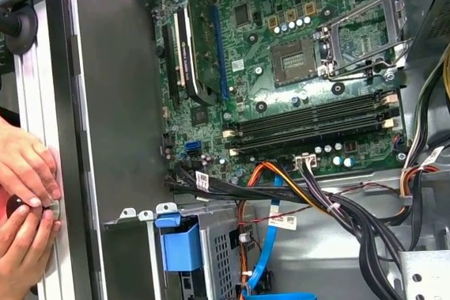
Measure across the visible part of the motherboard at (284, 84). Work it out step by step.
Actual span ≈ 24.5 cm
Edge pixels: (162, 94), (395, 76)
Span in the image = √((395 - 162)² + (94 - 76)²) = 234 px
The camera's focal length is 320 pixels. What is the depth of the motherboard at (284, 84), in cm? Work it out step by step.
Depth = focal length × actual span / span in the image = 320 × 24.5 / 234 = 33.5 cm
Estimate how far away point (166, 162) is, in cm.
38.1
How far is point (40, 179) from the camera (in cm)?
46.5
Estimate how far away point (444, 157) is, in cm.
20.2
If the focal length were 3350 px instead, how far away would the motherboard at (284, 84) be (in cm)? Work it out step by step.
Depth = focal length × actual span / span in the image = 3350 × 24.5 / 234 = 350.7 cm
